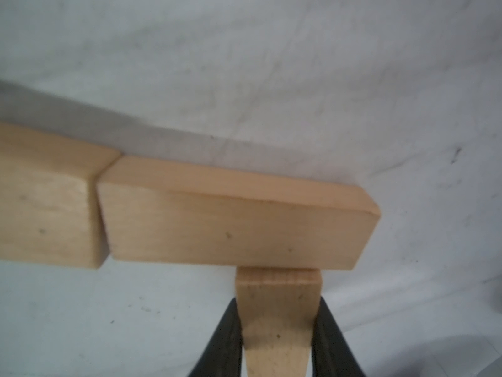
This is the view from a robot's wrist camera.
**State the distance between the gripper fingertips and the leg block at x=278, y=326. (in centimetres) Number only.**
1.7

